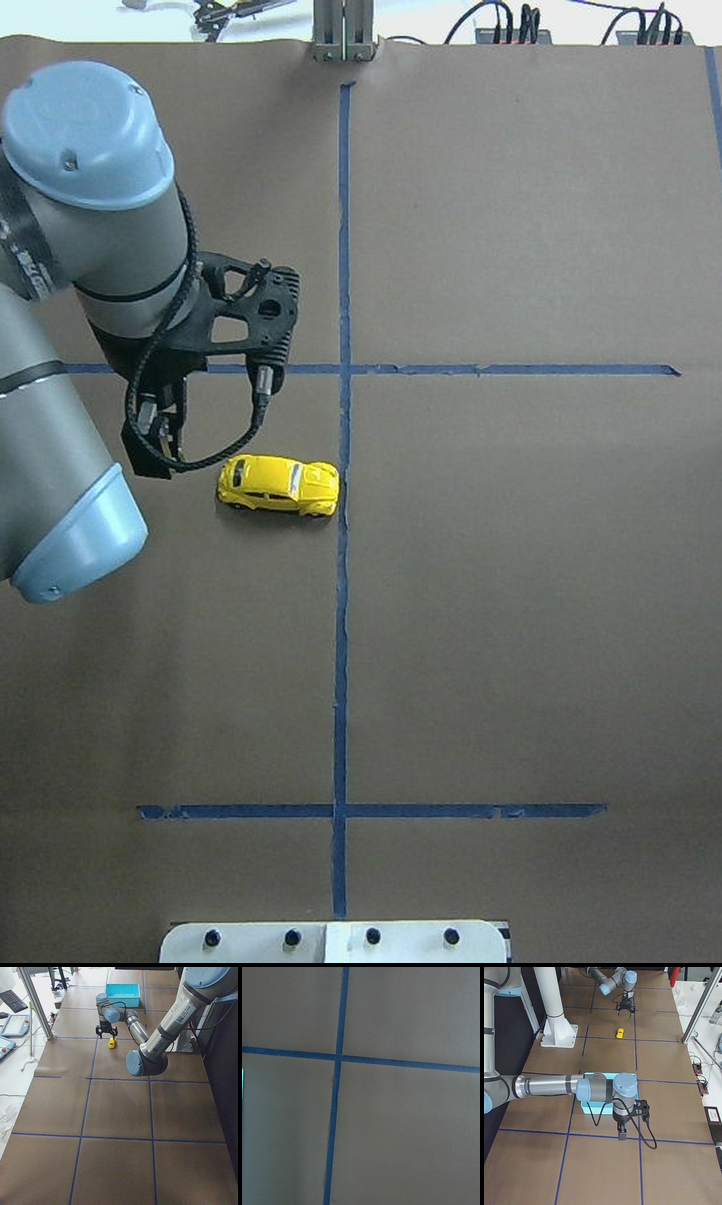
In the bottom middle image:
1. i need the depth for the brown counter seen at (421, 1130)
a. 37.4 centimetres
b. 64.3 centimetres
a
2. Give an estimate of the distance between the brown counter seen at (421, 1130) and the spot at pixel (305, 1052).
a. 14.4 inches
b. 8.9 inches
b
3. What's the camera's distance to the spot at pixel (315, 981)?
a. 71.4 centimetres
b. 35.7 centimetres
b
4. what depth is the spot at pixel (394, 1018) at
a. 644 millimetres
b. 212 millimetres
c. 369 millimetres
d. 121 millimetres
c
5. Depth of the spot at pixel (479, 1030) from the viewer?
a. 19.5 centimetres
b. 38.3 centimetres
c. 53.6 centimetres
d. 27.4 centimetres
b
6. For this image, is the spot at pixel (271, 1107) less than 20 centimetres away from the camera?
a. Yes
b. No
b
